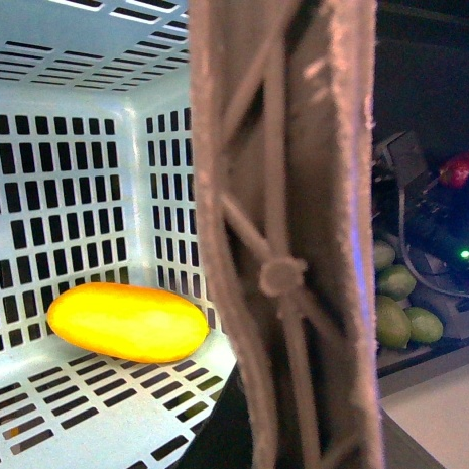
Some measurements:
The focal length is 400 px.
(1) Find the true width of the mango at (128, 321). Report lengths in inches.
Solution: Probably around 2.1 inches.
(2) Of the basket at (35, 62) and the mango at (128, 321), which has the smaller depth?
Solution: Pretty sure it's the basket.
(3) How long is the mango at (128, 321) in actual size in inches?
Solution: About 4.6 inches, I think.
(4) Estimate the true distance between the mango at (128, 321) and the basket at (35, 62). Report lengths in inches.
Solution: About 6.8 inches, straight-line.
